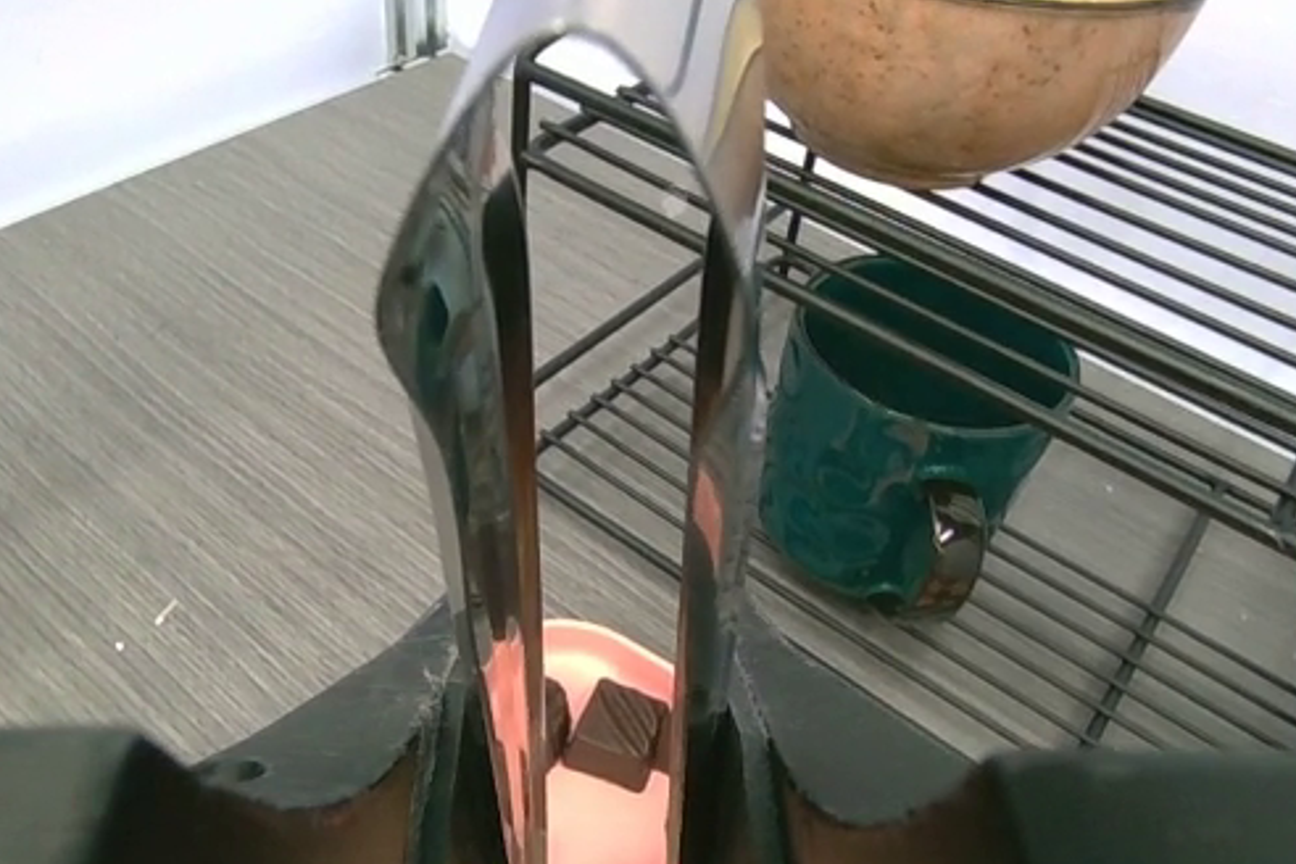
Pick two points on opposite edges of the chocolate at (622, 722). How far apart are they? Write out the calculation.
Physical size ≈ 2.7 cm
Edges: (602, 777), (634, 691)
Apparent size = √((634 − 602)² + (777 − 691)²) = 92 px
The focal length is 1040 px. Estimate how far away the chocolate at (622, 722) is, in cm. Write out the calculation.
Depth = focal length × physical size / apparent size = 1040 × 2.7 / 92 = 30.5 cm
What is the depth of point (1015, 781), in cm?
3.6
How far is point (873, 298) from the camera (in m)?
0.326
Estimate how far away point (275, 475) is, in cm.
38.5
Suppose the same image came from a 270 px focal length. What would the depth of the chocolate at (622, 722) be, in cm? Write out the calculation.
Depth = focal length × physical size / apparent size = 270 × 2.7 / 92 = 7.9 cm
